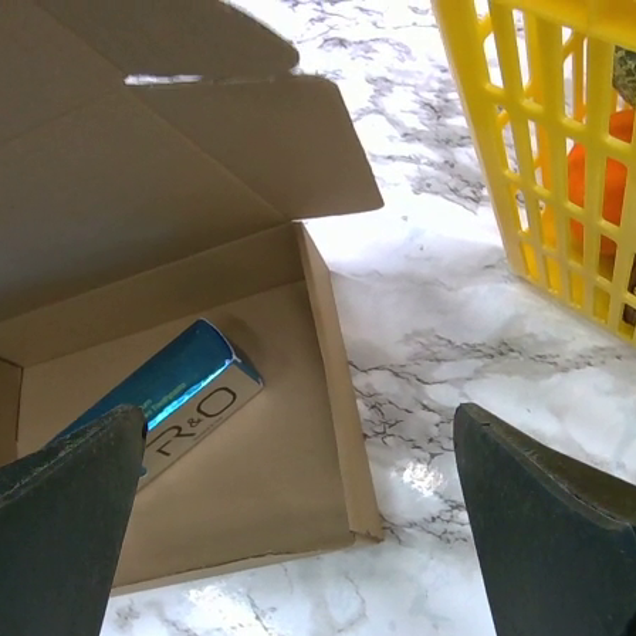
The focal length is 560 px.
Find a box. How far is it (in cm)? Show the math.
Location: (196, 382)
Edges: (130, 373), (190, 446)
Apparent size = sqrt((190 - 130)^2 + (446 - 373)^2) = 94 px
Real size ≈ 6.0 cm
Distance = focal length * real size / apparent size = 560 * 6.0 / 94 = 35.7 cm
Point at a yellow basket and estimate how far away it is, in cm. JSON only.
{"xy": [534, 43], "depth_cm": 16.5}
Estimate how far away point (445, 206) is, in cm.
37.5
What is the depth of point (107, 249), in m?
0.300
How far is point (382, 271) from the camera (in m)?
0.371
